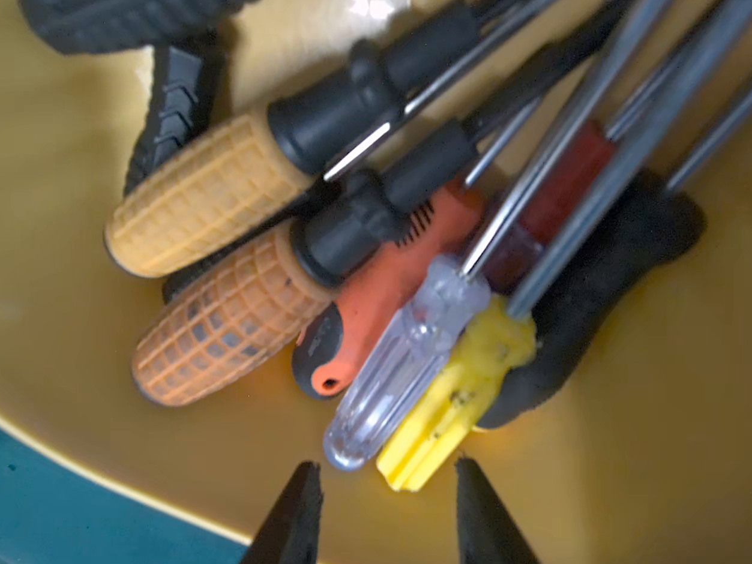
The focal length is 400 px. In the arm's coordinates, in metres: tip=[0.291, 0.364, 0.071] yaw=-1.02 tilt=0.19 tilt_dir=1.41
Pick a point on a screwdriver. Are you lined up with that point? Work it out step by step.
Screwdriver: pixel (253, 164)
Spot straight below the gripper: (390, 431)
Gap right in the image ≈ -0.033 m
Gap up in the image ≈ 0.070 m
Image right, in the arm's axes = (cos(yaw), sin(yaw)) = (cos(-1.02), sin(-1.02)) = (0.523, -0.852)
Image up, in the arm's axes = (-sin(yaw), cos(yaw)) = (0.852, 0.523)
Move = gap right × image right + gap up × image up = -0.033 × (0.523, -0.852) + 0.070 × (0.852, 0.523) = (0.042, 0.065) m
Target = tip + move = (0.291, 0.364) + (0.042, 0.065) = (0.333, 0.429) m
Distance to move = √(0.042² + 0.065²) = 0.077 m
Lined up (within 0.02 m)? 0.077 ≥ 0.02, so no
